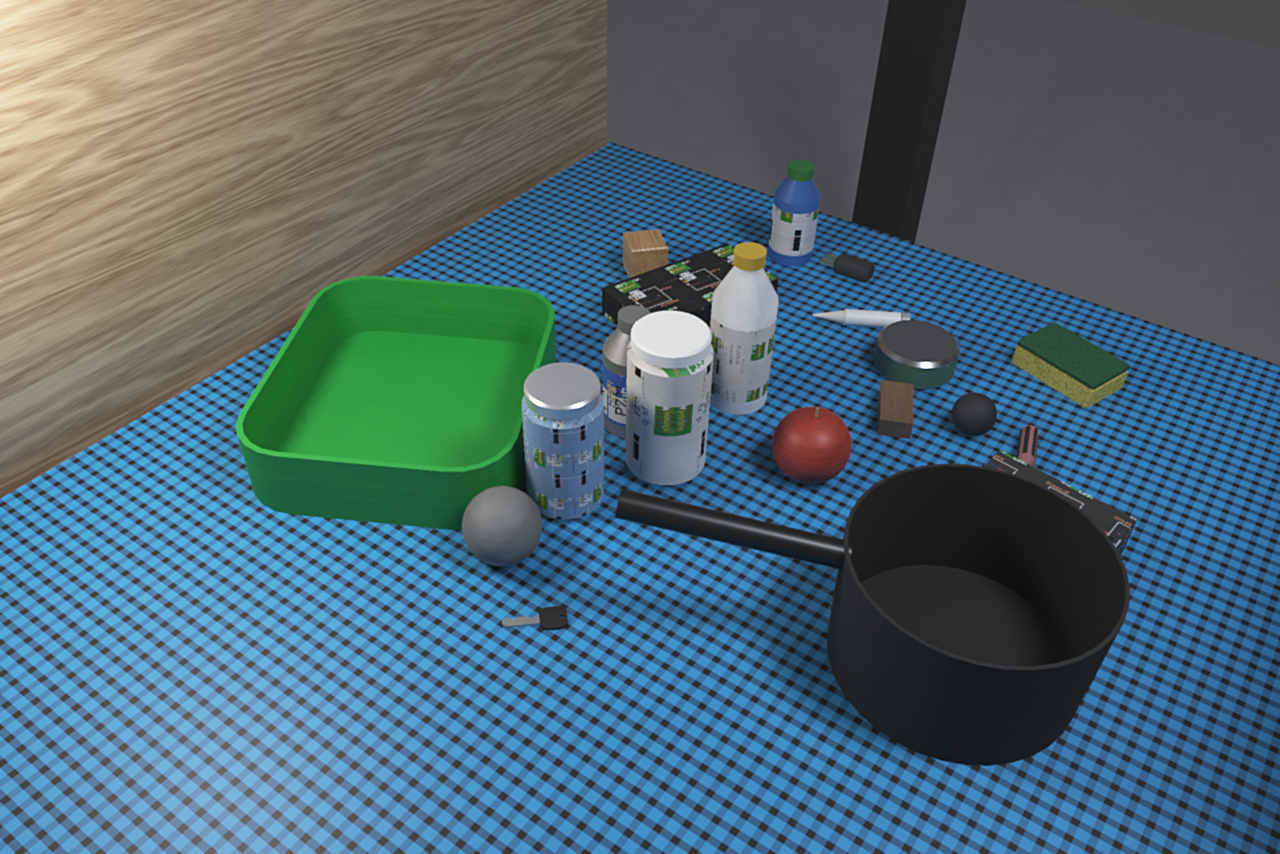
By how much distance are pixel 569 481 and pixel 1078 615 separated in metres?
0.421

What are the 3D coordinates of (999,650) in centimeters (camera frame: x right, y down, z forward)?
(28.4, 17.6, 84.0)

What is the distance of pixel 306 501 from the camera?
0.931 metres

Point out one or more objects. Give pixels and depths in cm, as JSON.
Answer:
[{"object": "jar", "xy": [668, 397], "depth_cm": 90.9}]

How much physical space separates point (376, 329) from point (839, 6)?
4.217 meters

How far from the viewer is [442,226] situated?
4.364ft

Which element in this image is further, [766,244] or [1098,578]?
[766,244]

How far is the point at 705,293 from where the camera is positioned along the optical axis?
1167 mm

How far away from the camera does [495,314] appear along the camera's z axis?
1126mm

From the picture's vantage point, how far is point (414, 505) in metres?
0.919

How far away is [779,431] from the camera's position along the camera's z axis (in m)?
0.968

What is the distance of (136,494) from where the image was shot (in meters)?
0.959

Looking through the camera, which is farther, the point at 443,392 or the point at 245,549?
the point at 443,392

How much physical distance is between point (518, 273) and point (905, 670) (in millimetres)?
712

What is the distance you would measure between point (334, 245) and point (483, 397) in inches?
11.01

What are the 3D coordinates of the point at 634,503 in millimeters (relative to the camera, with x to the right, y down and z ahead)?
(-4, 55, 761)

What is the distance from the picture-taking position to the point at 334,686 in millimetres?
805

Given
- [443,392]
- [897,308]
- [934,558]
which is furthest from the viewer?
[897,308]
